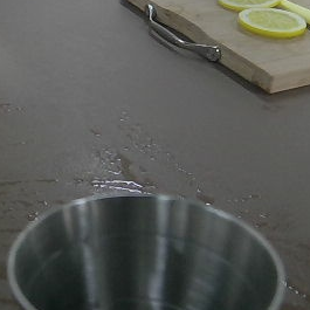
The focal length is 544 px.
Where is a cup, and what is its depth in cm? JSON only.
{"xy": [148, 293], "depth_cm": 20.1}
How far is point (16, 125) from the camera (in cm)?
37.4
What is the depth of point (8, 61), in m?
0.457
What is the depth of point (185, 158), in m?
0.346
